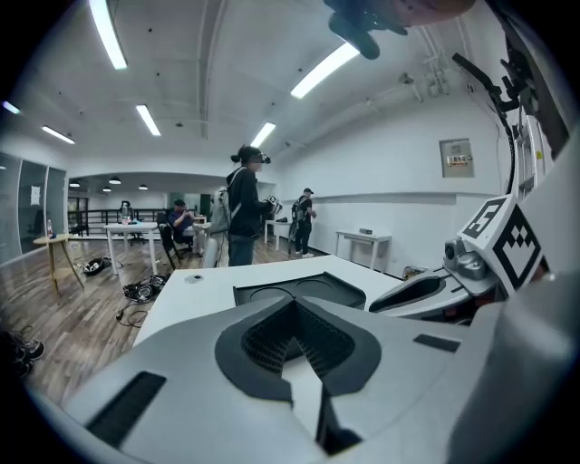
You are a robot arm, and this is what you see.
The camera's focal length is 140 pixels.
range to the spot at <264, 178> - 15.0 ft.
the spot at <268, 128> distance from viewpoint - 8.2 ft.
camera-to-spot at <206, 149> distance - 11.0 ft.
